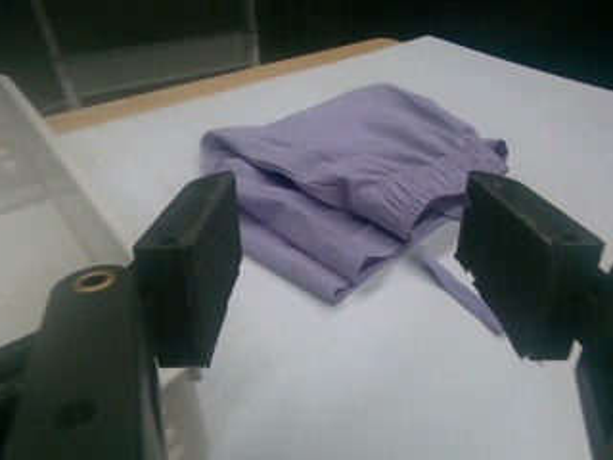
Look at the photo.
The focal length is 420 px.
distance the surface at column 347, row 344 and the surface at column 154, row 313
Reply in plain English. In the real scene, the surface at column 347, row 344 and the surface at column 154, row 313 are separated by 15.7 centimeters, point to point.
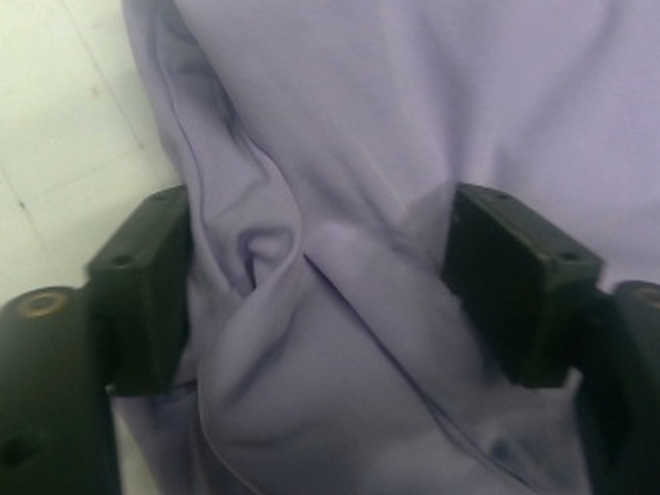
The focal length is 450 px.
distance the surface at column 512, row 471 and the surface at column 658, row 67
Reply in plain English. In the real scene, the surface at column 512, row 471 and the surface at column 658, row 67 are separated by 9.7 centimeters, point to point.
